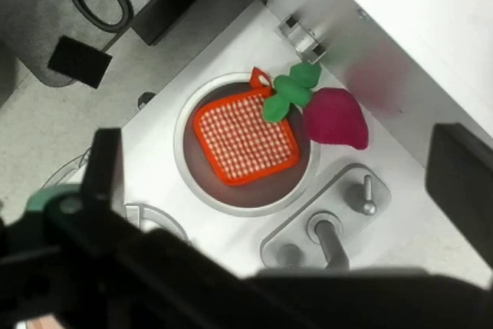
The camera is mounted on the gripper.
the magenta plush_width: 65mm
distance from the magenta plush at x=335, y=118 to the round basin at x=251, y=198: 131mm
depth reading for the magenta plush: 591mm
